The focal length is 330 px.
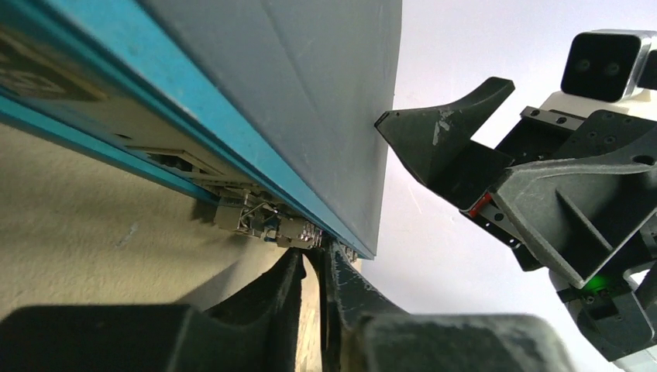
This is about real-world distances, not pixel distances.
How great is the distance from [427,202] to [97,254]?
67.7cm

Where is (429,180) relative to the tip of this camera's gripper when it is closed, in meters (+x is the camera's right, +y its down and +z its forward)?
(0.079, -0.031, 0.099)

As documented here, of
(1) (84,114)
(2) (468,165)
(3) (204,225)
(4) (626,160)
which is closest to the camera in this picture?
(1) (84,114)

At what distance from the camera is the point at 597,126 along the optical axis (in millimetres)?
201

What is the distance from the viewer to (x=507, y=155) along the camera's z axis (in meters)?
0.232

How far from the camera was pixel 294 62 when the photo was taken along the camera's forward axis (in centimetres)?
6.3

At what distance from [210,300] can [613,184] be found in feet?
0.621

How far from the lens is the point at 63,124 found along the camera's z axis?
58 mm

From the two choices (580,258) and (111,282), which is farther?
(580,258)

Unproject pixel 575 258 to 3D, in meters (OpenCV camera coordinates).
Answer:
(0.116, 0.033, 0.159)

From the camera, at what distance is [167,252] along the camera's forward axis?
0.098 metres

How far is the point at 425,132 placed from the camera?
22.6 centimetres

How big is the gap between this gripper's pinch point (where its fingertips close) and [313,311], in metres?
0.160

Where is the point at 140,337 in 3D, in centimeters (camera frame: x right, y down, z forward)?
(-1.9, 1.4, 3.2)

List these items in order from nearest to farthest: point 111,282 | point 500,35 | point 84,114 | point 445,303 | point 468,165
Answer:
point 84,114 → point 111,282 → point 468,165 → point 500,35 → point 445,303

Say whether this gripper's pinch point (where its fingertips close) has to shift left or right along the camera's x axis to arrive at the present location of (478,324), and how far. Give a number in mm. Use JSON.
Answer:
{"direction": "right", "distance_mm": 23}

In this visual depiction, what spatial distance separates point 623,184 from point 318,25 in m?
0.171

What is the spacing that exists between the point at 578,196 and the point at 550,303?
1.957 ft

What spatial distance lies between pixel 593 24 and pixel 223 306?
73.5cm

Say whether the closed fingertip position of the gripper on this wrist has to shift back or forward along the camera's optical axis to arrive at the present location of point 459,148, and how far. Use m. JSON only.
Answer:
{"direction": "forward", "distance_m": 0.098}

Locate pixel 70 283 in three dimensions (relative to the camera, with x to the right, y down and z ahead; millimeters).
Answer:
(-55, 20, 68)

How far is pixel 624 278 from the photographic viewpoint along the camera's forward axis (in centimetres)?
24.1

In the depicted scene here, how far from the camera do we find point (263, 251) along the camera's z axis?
0.168 meters

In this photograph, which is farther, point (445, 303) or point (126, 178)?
point (445, 303)

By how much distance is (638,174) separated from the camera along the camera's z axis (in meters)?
0.158

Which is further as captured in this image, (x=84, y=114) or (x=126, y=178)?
(x=126, y=178)

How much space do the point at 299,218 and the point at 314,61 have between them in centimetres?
5.9
